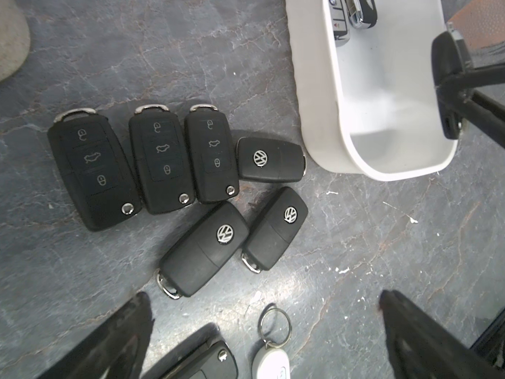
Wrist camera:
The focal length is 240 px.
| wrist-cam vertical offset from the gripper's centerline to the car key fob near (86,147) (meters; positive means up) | +0.032 |
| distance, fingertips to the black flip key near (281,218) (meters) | 0.104 |
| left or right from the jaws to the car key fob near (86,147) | left |
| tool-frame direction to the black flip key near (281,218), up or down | down |
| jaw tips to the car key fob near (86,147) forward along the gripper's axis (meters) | 0.068 |
